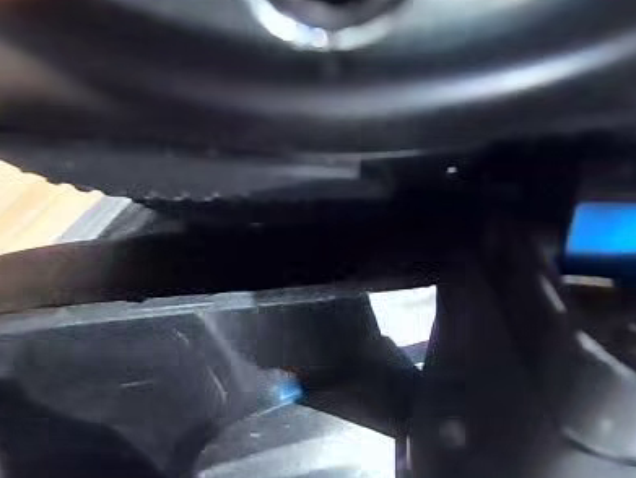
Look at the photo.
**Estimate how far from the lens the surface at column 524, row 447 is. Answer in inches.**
2.3 in

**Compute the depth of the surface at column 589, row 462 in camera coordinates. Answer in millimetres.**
51 mm

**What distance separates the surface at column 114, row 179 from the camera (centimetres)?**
6.8 cm

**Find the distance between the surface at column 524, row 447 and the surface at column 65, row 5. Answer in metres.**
0.069 m

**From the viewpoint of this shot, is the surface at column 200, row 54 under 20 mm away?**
no

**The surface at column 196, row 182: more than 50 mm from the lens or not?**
yes

